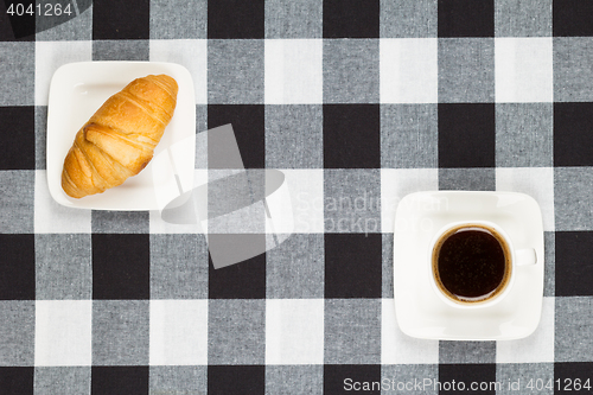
I'd like the distance from the camera to the white saucer at pixel (418, 275).
Answer:
Around 25 in.
Judge whether the spot at pixel (132, 268) lies more than 50 in away from the camera.
Answer:
nope
The white coffee cup at pixel (474, 263): less than 10 in from camera?
Answer:
nope
What is the true 3D distance from the white saucer at pixel (418, 275) to the white coffee cup at pixel (474, 263)?
Answer:
approx 2 in
